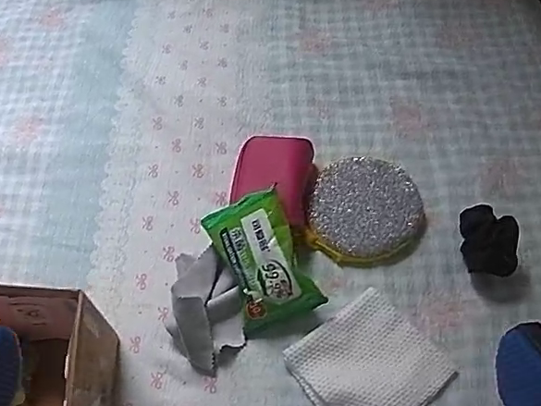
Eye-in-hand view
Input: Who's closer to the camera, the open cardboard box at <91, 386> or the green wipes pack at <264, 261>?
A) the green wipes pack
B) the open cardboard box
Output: B
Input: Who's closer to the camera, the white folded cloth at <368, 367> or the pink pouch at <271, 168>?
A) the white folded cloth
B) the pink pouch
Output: A
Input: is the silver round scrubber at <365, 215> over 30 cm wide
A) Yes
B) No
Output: B
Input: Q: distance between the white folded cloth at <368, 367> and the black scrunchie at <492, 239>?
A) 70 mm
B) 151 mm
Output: B
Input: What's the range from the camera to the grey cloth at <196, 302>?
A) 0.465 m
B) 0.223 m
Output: A
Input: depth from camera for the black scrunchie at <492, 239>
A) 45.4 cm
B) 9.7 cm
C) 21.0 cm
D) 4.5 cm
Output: A
